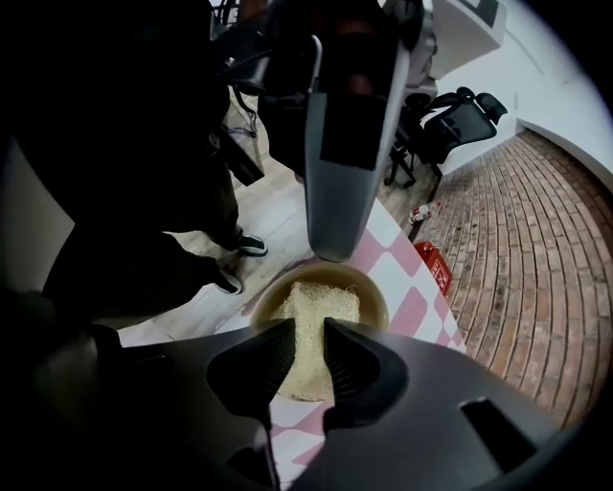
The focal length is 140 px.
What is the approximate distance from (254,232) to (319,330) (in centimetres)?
91.4

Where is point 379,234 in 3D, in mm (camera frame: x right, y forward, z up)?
(99, 189, 18)

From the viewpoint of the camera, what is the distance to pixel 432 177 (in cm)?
155.1

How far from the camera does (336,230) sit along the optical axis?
0.216 ft

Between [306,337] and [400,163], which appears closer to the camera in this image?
[306,337]

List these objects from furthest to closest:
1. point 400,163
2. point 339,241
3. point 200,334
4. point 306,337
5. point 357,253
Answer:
point 400,163
point 200,334
point 357,253
point 306,337
point 339,241

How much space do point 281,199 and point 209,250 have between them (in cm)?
60.1

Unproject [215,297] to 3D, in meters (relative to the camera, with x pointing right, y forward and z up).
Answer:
(-0.590, 0.806, -0.318)

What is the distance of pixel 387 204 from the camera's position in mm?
1234

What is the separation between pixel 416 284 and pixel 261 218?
0.94 metres

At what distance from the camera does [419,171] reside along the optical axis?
4.881ft

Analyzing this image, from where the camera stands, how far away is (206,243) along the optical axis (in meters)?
0.85

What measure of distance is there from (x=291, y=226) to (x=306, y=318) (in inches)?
35.82

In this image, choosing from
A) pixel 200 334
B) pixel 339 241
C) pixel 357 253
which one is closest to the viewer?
pixel 339 241

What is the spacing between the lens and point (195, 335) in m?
0.73

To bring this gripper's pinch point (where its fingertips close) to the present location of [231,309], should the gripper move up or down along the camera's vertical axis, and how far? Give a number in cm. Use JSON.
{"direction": "down", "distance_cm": 33.6}

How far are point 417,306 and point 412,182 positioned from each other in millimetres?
1661

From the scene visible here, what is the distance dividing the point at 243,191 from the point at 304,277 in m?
1.05

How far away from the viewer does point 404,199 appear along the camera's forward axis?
130.9 centimetres

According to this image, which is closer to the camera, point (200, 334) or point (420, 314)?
point (420, 314)

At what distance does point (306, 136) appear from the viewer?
0.155 ft

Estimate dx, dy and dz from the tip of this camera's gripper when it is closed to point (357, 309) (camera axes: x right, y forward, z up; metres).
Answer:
(0.054, 0.021, -0.005)

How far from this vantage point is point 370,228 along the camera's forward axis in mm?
187

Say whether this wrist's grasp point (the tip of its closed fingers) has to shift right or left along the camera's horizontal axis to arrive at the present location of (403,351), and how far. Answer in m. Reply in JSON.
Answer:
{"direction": "right", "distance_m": 0.048}

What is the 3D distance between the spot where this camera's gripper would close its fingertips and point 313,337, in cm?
2.3

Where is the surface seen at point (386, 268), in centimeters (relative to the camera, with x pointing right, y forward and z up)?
(10.6, 18.2, -2.9)

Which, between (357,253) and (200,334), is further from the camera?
(200,334)
